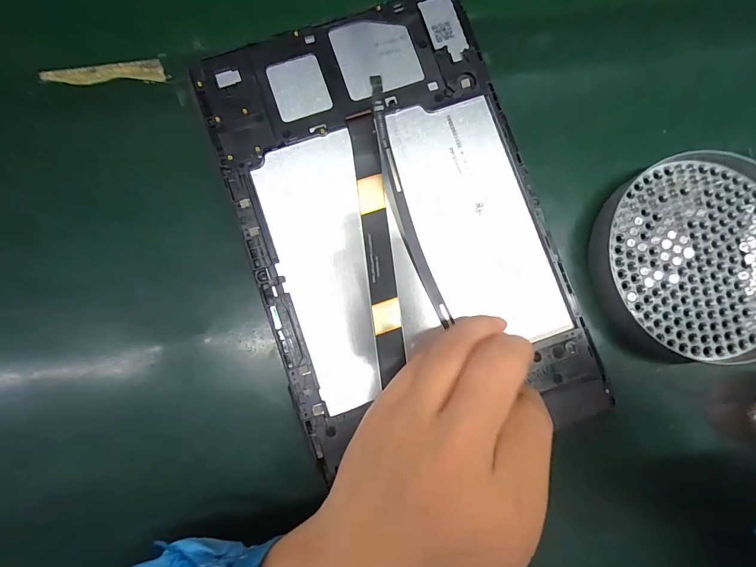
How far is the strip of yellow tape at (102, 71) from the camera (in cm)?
22.4
